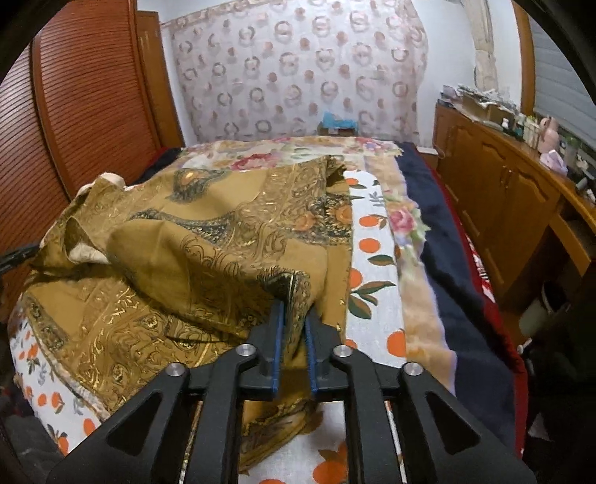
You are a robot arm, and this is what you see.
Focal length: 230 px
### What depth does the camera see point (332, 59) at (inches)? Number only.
55.3

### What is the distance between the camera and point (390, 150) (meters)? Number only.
1.100

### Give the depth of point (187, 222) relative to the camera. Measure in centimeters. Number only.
24.2

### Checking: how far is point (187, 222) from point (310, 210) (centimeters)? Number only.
13.9

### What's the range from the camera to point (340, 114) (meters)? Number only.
1.728

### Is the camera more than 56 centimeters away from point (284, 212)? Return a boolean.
False

